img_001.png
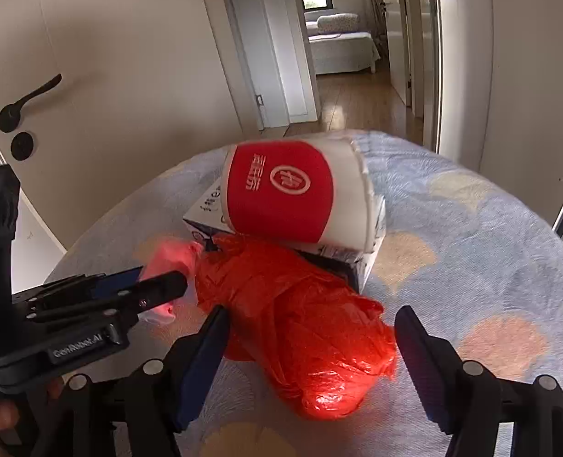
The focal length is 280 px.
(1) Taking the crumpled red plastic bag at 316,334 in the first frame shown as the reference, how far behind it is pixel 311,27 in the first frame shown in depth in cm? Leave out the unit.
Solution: 340
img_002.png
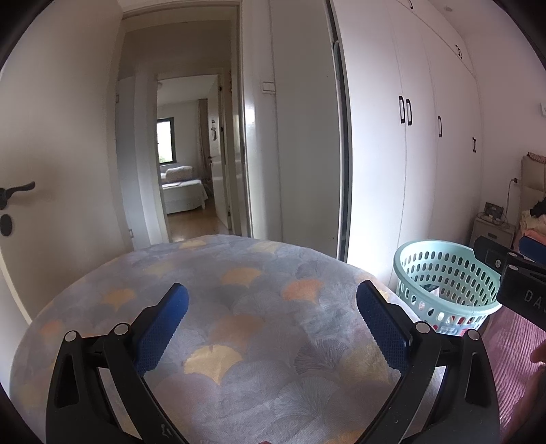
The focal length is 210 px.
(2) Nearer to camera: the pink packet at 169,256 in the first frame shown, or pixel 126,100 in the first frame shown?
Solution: pink packet at 169,256 in the first frame shown
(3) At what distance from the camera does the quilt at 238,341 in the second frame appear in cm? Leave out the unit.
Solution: 19
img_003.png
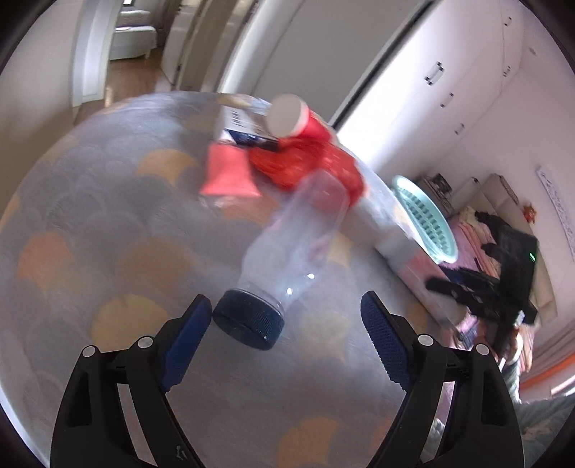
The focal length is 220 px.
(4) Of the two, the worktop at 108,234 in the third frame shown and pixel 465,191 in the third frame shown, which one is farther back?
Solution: pixel 465,191 in the third frame shown
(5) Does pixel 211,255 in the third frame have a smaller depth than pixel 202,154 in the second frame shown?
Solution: Yes
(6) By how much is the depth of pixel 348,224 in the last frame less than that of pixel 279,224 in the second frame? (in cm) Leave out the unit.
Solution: 102
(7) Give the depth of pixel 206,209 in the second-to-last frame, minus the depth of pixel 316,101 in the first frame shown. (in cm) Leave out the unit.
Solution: 148
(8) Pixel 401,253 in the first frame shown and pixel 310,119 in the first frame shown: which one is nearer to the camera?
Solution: pixel 401,253 in the first frame shown
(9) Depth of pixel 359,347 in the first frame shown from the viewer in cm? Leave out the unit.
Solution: 9
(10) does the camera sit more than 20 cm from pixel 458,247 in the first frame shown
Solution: No
